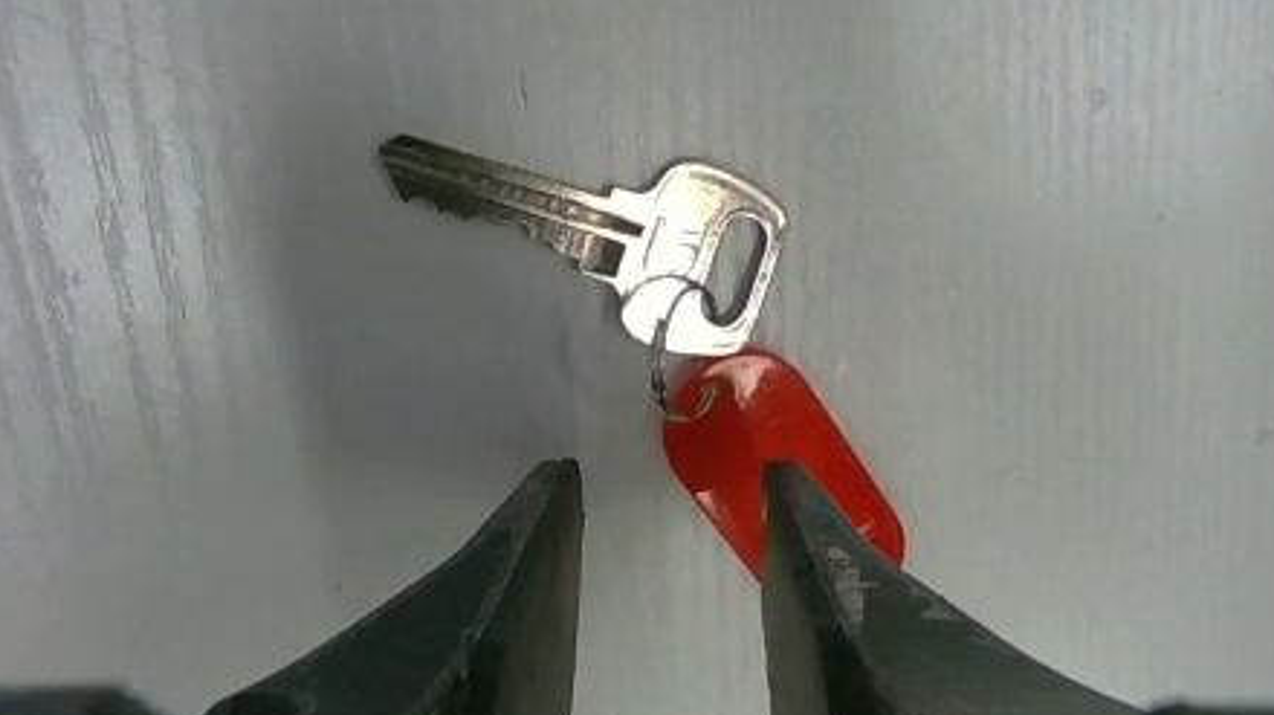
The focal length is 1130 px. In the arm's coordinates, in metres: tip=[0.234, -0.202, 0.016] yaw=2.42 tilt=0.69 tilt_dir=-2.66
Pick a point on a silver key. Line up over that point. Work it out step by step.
Silver key: at (638, 241)
Where the gripper would land: (654, 471)
Gap right in the picture ~ -0.002 m
Gap up in the picture ~ 0.031 m
Picture right, in the arm's axes = (cos(yaw), sin(yaw)) = (cos(2.42), sin(2.42)) = (-0.751, 0.661)
Picture up, in the arm's axes = (-sin(yaw), cos(yaw)) = (-0.661, -0.751)
Move = gap right * picture right + gap up * picture up = -0.002 * (-0.751, 0.661) + 0.031 * (-0.661, -0.751) = (-0.019, -0.025) m
Goal = tip + move = (0.234, -0.202) + (-0.019, -0.025) = (0.215, -0.227) m
Length of the move = sqrt((-0.019)**2 + (-0.025)**2) = 0.031 m
Lined up before the move (within 0.02 m)? 0.031 >= 0.02, so no
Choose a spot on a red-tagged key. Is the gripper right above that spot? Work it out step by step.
Red-tagged key: at (765, 415)
Where the gripper would land: (654, 471)
Gap right in the picture ~ 0.015 m
Gap up in the picture ~ 0.007 m
Picture right, in the arm's axes = (cos(yaw), sin(yaw)) = (cos(2.42), sin(2.42)) = (-0.751, 0.661)
Picture up, in the arm's axes = (-sin(yaw), cos(yaw)) = (-0.661, -0.751)
Move = gap right * picture right + gap up * picture up = 0.015 * (-0.751, 0.661) + 0.007 * (-0.661, -0.751) = (-0.016, 0.005) m
Goal = tip + move = (0.234, -0.202) + (-0.016, 0.005) = (0.218, -0.197) m
Length of the move = sqrt((-0.016)**2 + 0.005**2) = 0.017 m
Lined up (within 0.02 m)? 0.017 < 0.02, so yes
